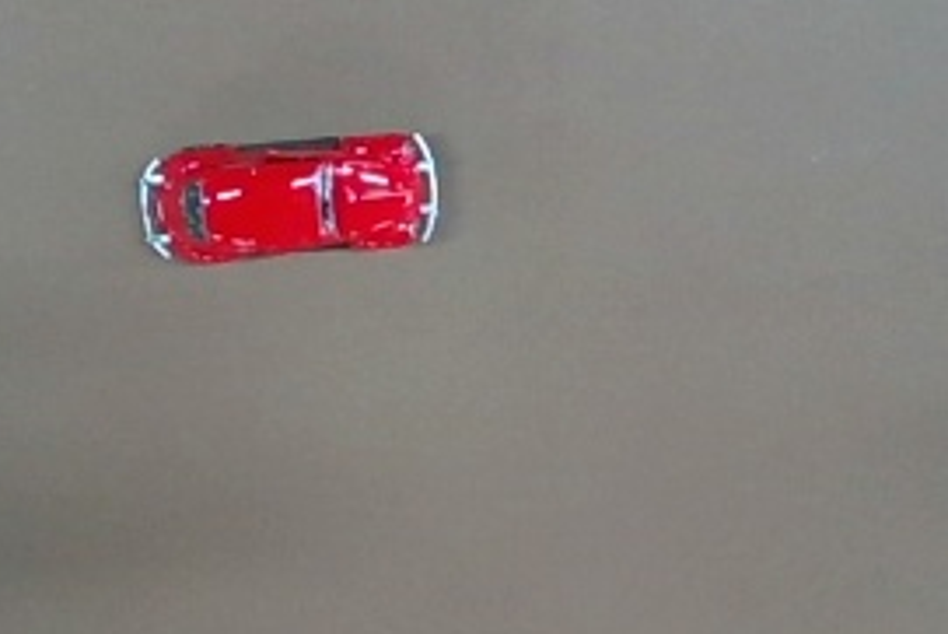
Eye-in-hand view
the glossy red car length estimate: 117 mm
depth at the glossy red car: 524 mm
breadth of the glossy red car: 42 mm
